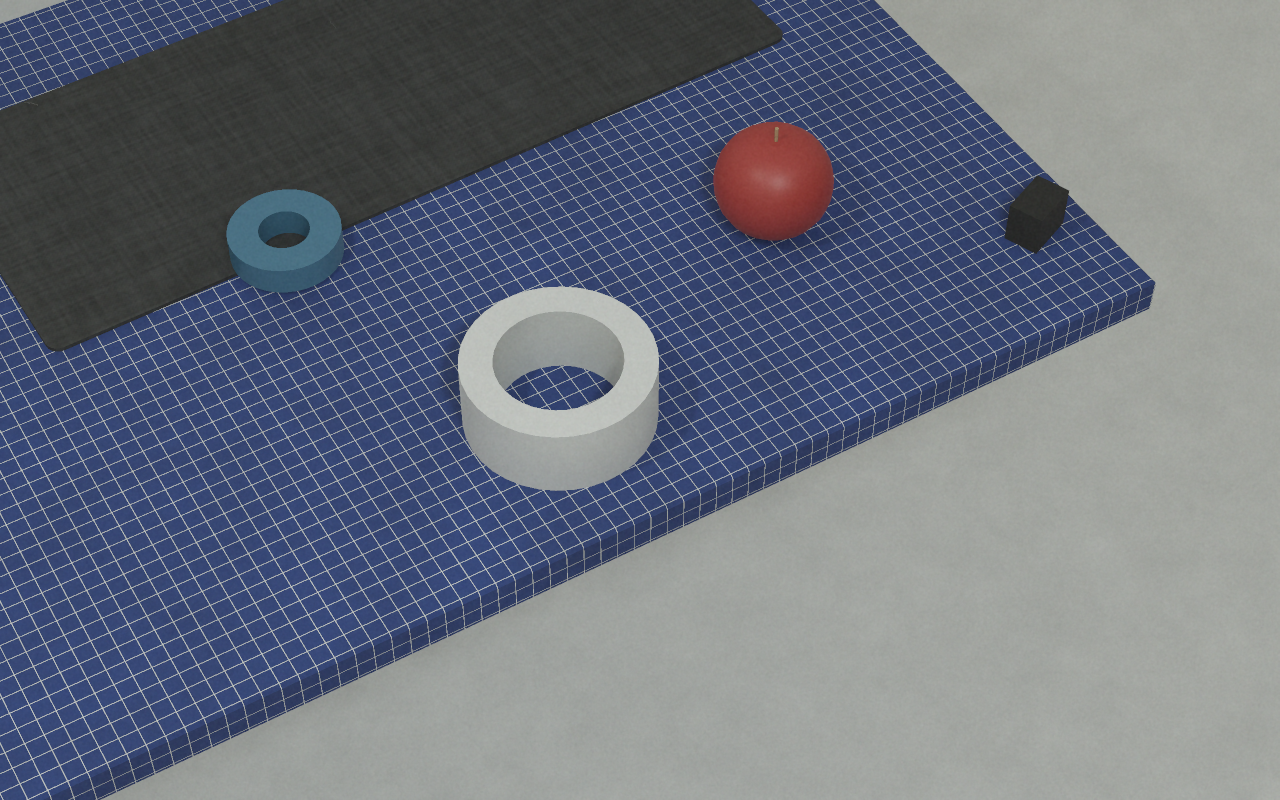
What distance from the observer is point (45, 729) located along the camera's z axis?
1285mm

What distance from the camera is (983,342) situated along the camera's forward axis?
4.811 ft

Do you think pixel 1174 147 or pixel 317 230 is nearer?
pixel 317 230

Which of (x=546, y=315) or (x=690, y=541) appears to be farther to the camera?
(x=690, y=541)

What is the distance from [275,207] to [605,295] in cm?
23.1

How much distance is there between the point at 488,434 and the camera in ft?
4.517

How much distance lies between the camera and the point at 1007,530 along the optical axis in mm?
2317

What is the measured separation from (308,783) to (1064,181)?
1069 millimetres

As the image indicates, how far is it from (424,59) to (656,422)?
0.357 metres

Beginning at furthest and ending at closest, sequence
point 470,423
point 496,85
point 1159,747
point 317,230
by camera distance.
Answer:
1. point 1159,747
2. point 496,85
3. point 317,230
4. point 470,423

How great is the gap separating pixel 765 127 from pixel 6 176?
19.24 inches

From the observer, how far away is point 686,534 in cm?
231.3

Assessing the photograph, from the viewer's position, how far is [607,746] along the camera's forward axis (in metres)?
2.159

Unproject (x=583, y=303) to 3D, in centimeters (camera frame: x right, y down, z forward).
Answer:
(-3.3, -5.7, 142.1)

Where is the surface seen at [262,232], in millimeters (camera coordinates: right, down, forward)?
(-235, -104, 1507)

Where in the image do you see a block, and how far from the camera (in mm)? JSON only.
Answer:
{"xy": [1036, 214], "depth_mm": 1497}

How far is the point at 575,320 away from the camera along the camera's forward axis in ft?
4.663

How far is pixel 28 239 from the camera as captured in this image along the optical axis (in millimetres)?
1517
